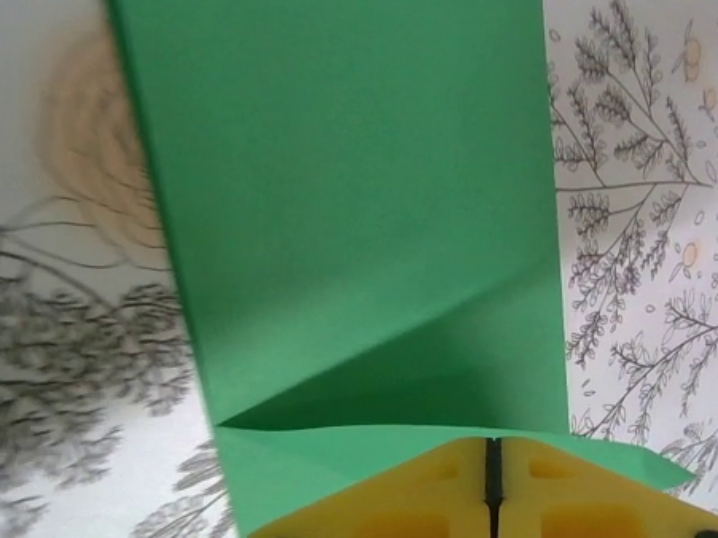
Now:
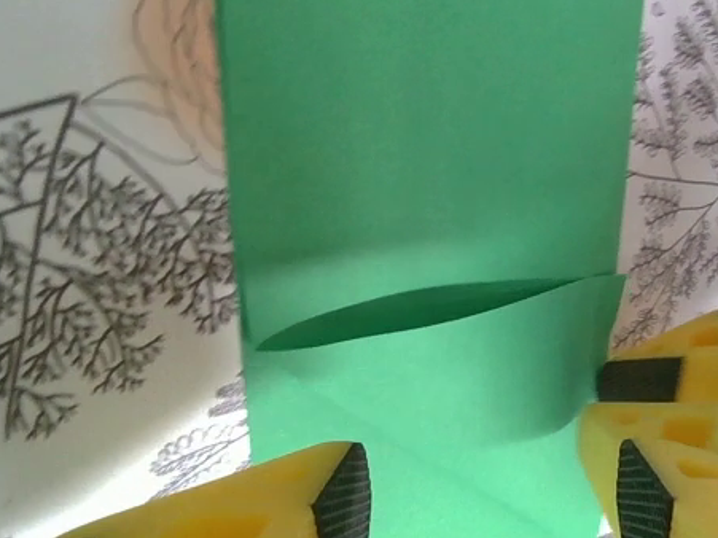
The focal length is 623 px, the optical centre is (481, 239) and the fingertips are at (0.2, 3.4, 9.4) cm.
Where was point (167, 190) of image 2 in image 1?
[101, 294]
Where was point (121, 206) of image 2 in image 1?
[56, 316]
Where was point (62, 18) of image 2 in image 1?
out of view
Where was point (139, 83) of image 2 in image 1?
[55, 203]
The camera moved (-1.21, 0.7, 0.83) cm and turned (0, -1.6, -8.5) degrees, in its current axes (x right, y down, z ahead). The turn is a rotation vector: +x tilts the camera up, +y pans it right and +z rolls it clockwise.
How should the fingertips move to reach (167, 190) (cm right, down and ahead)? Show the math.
Match in image 1: (101, 294)
Lens distortion: small
Corrected for the turn = (101, 294) rotated by (0, 1.6, 8.5) degrees = (121, 239)
Parallax in y = 239 - 190 = 49 px
Pixels from centre = 239 - 239 = 0 px
Depth = (focal length · move down - pixels from centre · move ahead) / parallax = (623 · 0.7 - 0 · 0.83) / 49 = (436.1 - 0) / 49 = 436.1 / 49 = 8.9 cm
Right of the camera = (x - centre x) · depth / focal length = (167 - 481) · 8.9 / 623 = -4.5 cm
Down from the camera = (y - centre y) · depth / focal length = (190 - 239) · 8.9 / 623 = -0.7 cm
From the fingertips = (right, down, depth) - fingertips = (-4.5, -0.7, 8.9) - (0.2, 3.4, 9.4) = (-4.7, -4.1, -0.5) cm
Between the fingers? no
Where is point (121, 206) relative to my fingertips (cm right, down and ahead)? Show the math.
Match in image 1: (56, 316)
Lens distortion: small
Corrected for the turn = (56, 316) rotated by (0, 1.6, 8.5) degrees = (74, 253)
Parallax in x = 74 - 121 = -47 px
Pixels from centre = 74 - 481 = -407 px
Depth = (focal length · move right - pixels from centre · move ahead) / parallax = (623 · (-1.21) - (-407) · 0.83) / (-47) = (-753.83 - (-337.81)) / (-47) = -416.02 / (-47) = 8.9 cm
Right of the camera = (x - centre x) · depth / focal length = (121 - 481) · 8.9 / 623 = -5.1 cm
Down from the camera = (y - centre y) · depth / focal length = (206 - 239) · 8.9 / 623 = -0.5 cm
From the fingertips = (right, down, depth) - fingertips = (-5.1, -0.5, 8.9) - (0.2, 3.4, 9.4) = (-5.3, -3.9, -0.5) cm
Between the fingers? no
